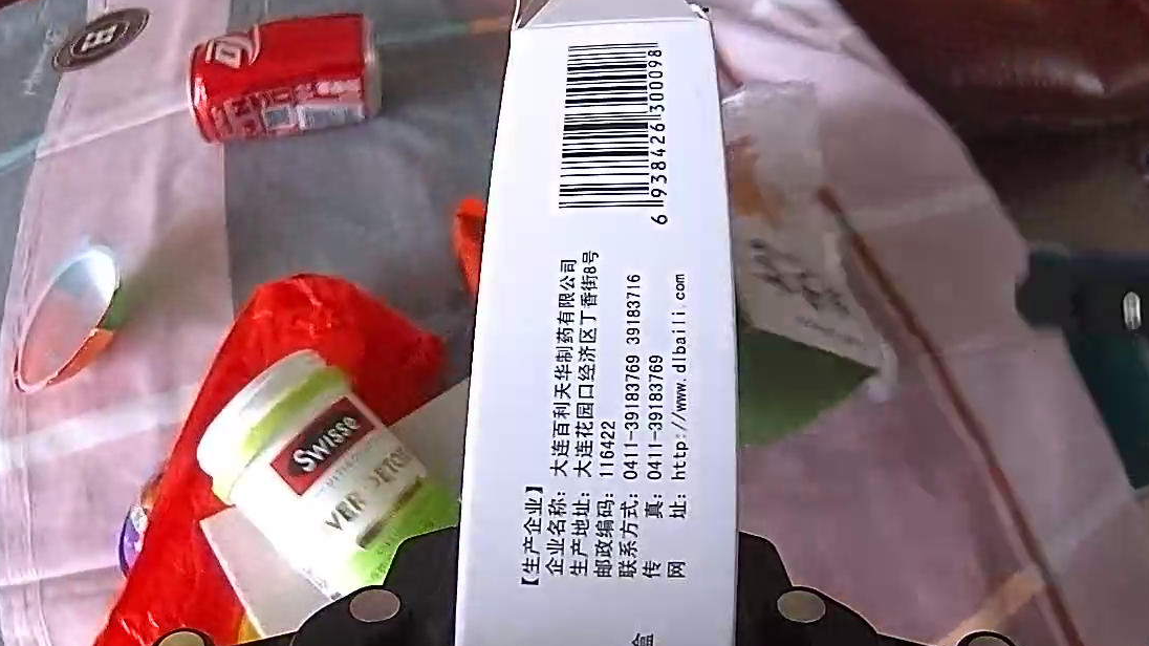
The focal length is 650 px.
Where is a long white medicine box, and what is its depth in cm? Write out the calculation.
Pixel: (601, 381)
Edges: (463, 476), (737, 485)
Span in pixels = sqrt((737 - 463)^2 + (485 - 476)^2) = 274 px
True span ≈ 3.1 cm
Depth = focal length * true span / span in pixels = 650 * 3.1 / 274 = 7.4 cm
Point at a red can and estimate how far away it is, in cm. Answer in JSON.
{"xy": [285, 77], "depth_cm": 26.5}
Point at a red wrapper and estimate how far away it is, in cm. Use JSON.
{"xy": [334, 324], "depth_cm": 21.6}
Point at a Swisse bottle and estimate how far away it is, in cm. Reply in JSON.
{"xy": [318, 465], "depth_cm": 16.0}
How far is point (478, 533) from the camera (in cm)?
7.1
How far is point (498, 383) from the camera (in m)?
0.077
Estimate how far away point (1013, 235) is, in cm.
33.5
